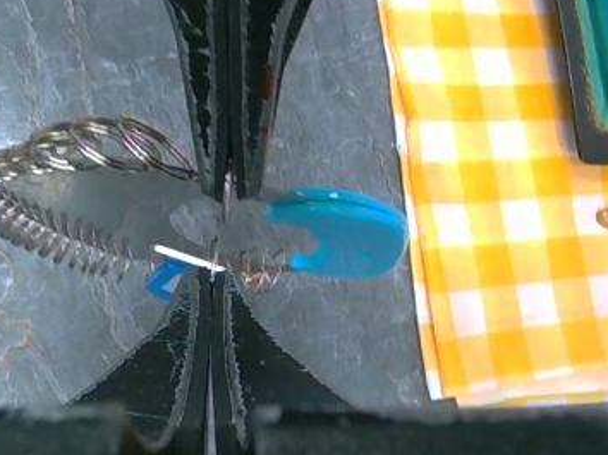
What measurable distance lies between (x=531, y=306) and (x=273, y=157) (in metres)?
0.177

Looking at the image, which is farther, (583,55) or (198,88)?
(583,55)

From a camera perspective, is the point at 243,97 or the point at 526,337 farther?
the point at 526,337

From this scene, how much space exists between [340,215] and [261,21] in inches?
2.43

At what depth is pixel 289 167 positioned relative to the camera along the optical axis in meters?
0.385

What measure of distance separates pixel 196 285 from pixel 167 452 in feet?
0.305

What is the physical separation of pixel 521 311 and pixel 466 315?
0.037 m

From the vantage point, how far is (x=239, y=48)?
11.7 centimetres

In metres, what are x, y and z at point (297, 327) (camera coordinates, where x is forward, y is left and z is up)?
(0.372, 0.004, -0.054)

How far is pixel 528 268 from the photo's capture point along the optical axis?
0.421 metres

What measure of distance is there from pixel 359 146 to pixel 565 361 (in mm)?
175

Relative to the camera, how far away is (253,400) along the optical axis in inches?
3.23

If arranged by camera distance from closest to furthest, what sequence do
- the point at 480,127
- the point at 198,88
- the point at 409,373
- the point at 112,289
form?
the point at 198,88, the point at 112,289, the point at 409,373, the point at 480,127

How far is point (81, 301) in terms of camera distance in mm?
335

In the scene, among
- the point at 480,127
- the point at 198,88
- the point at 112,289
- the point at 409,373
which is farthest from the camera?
the point at 480,127

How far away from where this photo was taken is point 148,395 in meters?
0.083

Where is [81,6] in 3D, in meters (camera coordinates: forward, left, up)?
(0.360, 0.125, 0.125)

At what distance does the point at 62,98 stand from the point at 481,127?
0.251 metres

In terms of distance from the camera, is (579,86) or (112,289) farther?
(579,86)

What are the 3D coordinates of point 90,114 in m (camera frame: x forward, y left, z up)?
(0.354, 0.117, 0.062)

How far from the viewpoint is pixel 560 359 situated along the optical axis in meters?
0.417

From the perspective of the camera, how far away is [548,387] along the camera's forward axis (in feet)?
1.350

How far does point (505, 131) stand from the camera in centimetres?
43.2
